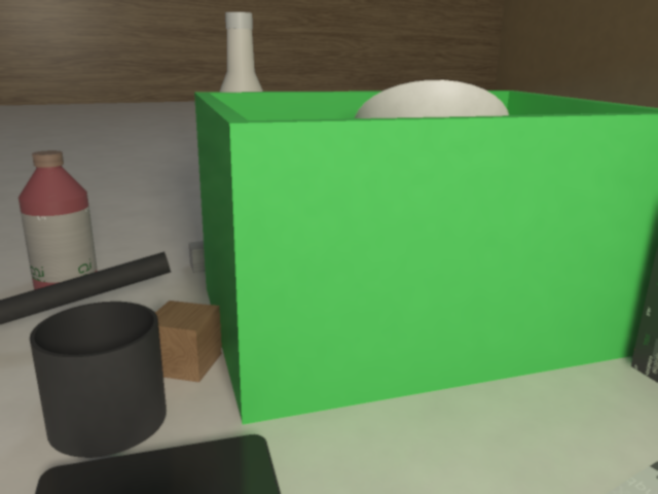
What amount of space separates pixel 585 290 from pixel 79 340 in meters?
0.413

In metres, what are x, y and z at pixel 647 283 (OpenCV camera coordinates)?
(0.281, 0.032, 0.496)

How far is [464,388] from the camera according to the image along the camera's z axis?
0.467 meters

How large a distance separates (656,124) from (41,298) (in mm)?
539

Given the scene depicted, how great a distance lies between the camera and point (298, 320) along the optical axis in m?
0.403

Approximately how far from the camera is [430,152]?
0.391m

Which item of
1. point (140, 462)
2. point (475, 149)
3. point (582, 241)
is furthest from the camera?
point (582, 241)

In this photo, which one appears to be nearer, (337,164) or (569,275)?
(337,164)

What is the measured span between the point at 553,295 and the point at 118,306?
1.152ft

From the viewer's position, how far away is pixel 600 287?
0.481 metres

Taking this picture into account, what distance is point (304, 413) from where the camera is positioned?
430 mm

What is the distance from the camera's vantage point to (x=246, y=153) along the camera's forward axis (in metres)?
0.353

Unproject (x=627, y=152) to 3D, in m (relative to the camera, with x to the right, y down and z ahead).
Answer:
(0.236, -0.074, 0.443)

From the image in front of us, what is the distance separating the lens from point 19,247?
0.771 m

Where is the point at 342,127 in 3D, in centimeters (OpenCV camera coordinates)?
(0.9, -7.8, 36.6)

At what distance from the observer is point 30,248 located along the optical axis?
61.6 cm

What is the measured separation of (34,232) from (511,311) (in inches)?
19.43

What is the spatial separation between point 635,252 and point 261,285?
0.324 metres

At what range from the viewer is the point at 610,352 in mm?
511

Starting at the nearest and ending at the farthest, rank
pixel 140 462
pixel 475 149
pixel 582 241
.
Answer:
pixel 140 462
pixel 475 149
pixel 582 241

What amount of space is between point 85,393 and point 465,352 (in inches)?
11.24

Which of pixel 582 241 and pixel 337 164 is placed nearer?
pixel 337 164
